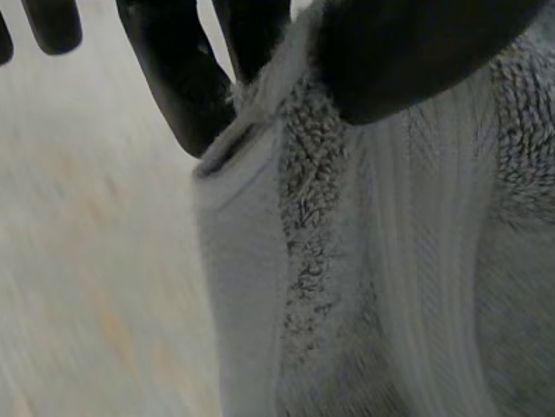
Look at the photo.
Guess how far pixel [97, 410] is from the lens. Answer in a sentence.
That's 21.4 inches.
Calculate the distance from pixel [172, 350] to pixel [97, 410]. Tell me briefly.
Straight line: 3.8 inches.
pixel [85, 84] vs pixel [145, 362], which is further away
Answer in a sentence.
Pixel [85, 84] is the more distant one.
At what distance from the camera does pixel [104, 291] appear? Tell me briefly.
23.1 inches, roughly.
